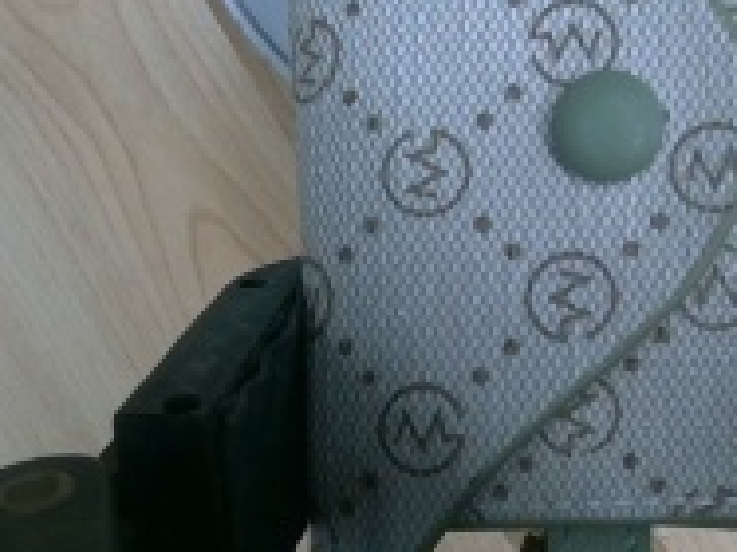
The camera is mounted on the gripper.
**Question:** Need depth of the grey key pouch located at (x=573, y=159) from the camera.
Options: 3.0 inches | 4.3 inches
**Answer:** 3.0 inches

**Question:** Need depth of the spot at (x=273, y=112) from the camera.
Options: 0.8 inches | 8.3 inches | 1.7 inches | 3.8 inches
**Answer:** 8.3 inches

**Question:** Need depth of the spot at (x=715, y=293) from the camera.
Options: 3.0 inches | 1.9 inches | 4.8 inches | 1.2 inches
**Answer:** 3.0 inches

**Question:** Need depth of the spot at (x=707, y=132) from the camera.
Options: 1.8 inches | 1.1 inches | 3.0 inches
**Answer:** 3.0 inches

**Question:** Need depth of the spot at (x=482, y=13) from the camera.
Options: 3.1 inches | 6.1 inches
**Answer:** 3.1 inches

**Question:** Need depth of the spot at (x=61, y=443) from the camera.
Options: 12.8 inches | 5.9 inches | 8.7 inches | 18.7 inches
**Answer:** 8.7 inches

